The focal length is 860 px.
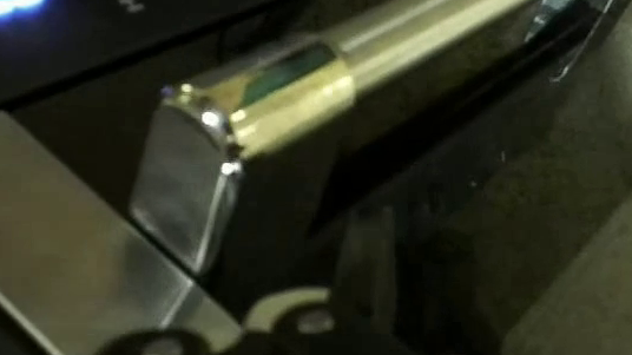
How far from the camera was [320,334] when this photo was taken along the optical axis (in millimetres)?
114

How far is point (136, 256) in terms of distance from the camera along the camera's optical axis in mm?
163

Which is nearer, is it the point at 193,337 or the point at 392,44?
the point at 193,337

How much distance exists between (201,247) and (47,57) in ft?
0.21

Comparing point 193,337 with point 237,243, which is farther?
point 237,243

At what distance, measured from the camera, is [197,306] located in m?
0.16

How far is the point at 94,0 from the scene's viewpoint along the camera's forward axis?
211 mm

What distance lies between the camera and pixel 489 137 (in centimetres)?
23.6

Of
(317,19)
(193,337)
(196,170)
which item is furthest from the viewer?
(317,19)

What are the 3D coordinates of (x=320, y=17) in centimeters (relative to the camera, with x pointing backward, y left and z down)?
(-23.0, -0.2, -4.2)

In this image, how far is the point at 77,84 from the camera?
0.19 m

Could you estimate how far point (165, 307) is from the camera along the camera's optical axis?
6.17 inches

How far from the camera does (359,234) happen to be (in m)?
0.14

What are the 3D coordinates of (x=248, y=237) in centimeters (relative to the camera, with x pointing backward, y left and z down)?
(-17.4, 1.3, 1.2)

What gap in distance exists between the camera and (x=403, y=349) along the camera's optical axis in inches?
4.22

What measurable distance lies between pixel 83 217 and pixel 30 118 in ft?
0.09

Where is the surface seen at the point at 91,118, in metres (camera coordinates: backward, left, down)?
(-0.185, 0.044, -0.012)

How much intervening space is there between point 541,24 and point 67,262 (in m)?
0.17

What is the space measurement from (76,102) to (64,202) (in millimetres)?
28

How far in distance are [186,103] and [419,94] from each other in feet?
0.33

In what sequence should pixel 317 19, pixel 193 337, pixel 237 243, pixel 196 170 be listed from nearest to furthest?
pixel 193 337, pixel 196 170, pixel 237 243, pixel 317 19

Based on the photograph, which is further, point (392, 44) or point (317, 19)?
point (317, 19)
